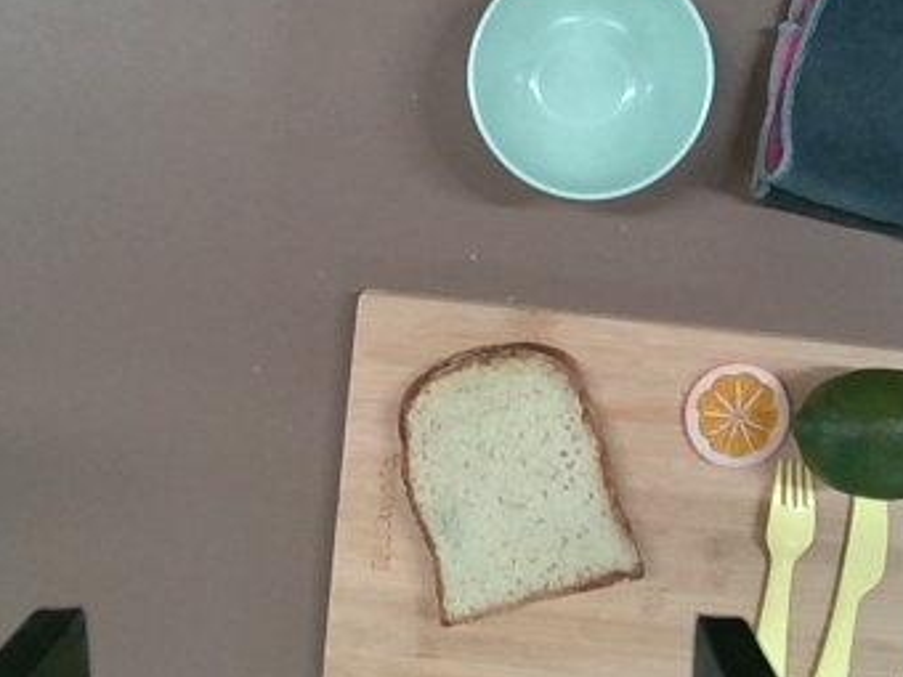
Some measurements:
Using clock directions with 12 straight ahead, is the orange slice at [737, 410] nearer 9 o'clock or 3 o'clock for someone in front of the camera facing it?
9 o'clock

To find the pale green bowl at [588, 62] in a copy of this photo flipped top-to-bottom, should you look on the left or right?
right

